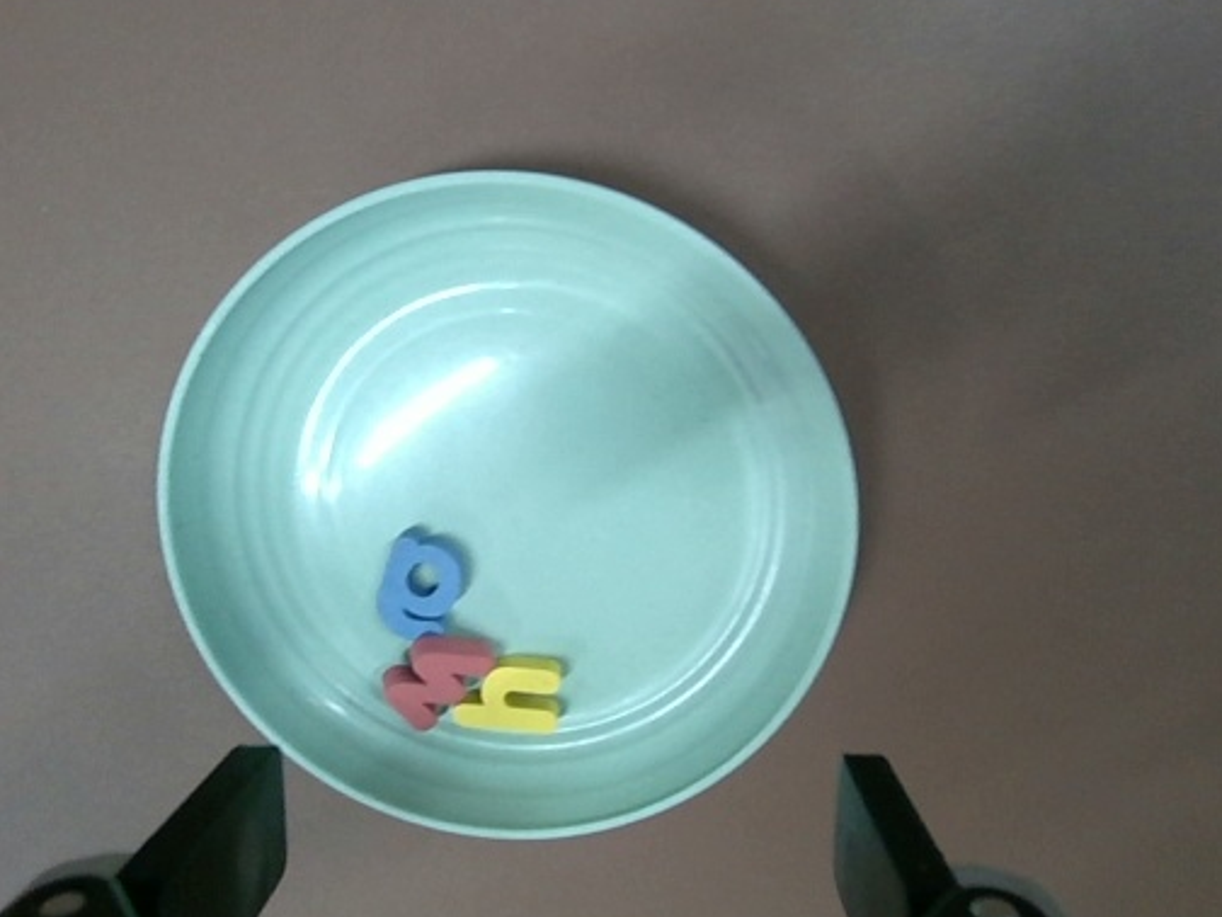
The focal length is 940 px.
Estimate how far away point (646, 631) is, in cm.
29.5
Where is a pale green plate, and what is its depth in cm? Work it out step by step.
Location: (510, 362)
Endpoints: (161, 504), (854, 504)
Span in pixels = 854 − 161 = 693 px
Real span ≈ 19.6 cm
Depth = focal length × real span / span in pixels = 940 × 19.6 / 693 = 26.6 cm
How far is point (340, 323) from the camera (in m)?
0.271
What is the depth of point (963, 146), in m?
0.263
